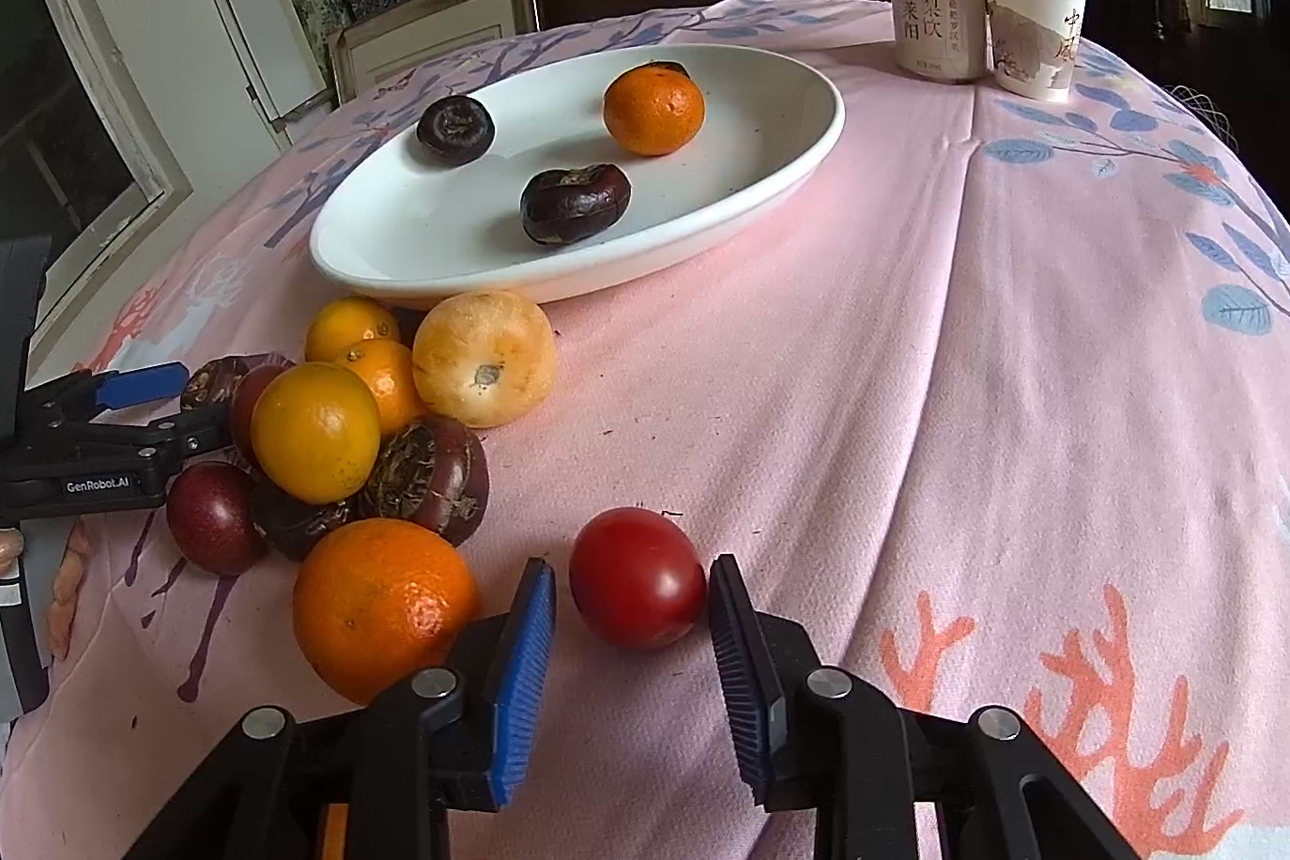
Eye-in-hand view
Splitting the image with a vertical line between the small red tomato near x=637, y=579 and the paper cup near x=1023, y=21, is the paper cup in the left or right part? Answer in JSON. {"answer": "right"}
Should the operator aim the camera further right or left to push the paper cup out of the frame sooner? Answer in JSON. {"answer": "left"}
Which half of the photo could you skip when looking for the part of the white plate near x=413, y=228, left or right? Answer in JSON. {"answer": "right"}
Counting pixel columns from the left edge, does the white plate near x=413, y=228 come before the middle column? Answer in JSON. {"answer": "yes"}
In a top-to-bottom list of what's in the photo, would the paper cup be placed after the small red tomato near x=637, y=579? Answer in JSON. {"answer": "no"}
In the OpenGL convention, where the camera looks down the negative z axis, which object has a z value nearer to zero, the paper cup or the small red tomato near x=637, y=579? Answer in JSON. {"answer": "the small red tomato"}
